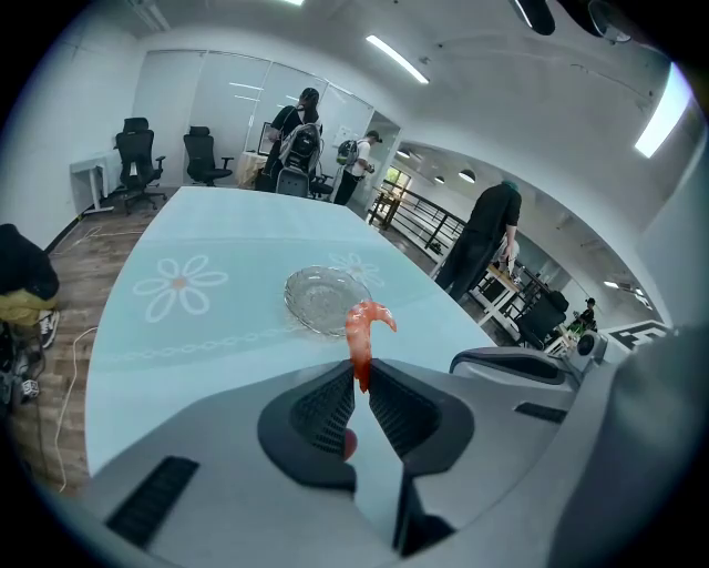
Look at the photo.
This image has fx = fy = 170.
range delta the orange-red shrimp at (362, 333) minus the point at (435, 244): -321 cm.
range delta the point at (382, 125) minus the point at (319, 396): 308 cm.
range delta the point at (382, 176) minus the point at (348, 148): 148 cm.
